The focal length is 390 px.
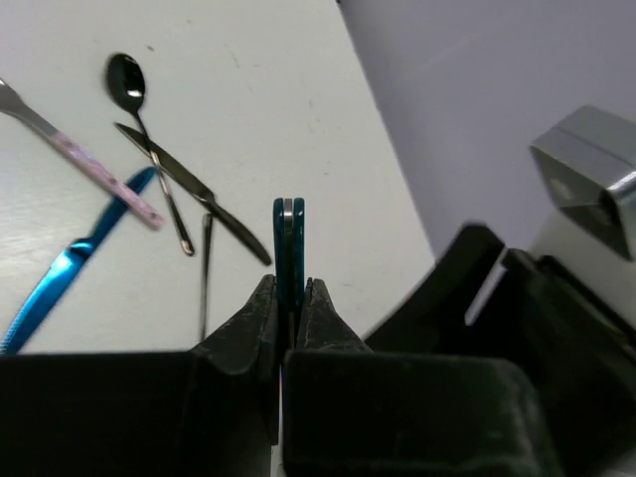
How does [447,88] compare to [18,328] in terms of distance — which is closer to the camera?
[18,328]

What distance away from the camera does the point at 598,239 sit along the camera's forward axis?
0.470 feet

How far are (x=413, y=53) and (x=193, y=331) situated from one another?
1.968 ft

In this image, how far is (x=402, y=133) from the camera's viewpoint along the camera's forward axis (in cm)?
74.4

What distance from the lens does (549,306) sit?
14.3 centimetres

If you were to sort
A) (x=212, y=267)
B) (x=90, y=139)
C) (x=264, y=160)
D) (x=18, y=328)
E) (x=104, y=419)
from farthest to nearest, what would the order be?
1. (x=264, y=160)
2. (x=212, y=267)
3. (x=90, y=139)
4. (x=18, y=328)
5. (x=104, y=419)

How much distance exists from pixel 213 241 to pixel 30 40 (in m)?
0.243

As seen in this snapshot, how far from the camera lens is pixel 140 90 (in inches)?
15.36

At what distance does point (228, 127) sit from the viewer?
46.7cm

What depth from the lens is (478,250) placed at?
16.8cm

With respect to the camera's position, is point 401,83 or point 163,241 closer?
point 163,241

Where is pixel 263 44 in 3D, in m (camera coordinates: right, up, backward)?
(-0.065, 0.276, -0.541)

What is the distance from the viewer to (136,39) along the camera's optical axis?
0.414 metres

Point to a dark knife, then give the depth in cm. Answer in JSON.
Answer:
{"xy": [194, 194], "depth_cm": 41.5}

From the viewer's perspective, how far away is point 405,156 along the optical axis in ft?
2.464

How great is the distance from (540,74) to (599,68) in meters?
0.072

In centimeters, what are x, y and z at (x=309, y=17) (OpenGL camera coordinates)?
(-0.1, 36.3, -62.4)

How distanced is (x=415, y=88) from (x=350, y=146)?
199 mm
